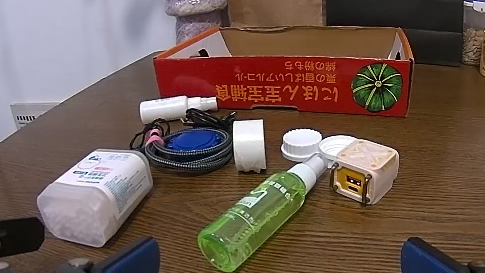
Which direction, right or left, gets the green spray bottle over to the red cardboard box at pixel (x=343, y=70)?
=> Right
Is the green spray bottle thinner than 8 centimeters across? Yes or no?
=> Yes
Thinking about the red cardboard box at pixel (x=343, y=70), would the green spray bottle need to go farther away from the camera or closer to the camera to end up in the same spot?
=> Farther
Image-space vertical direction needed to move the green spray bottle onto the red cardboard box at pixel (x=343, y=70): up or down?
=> Up
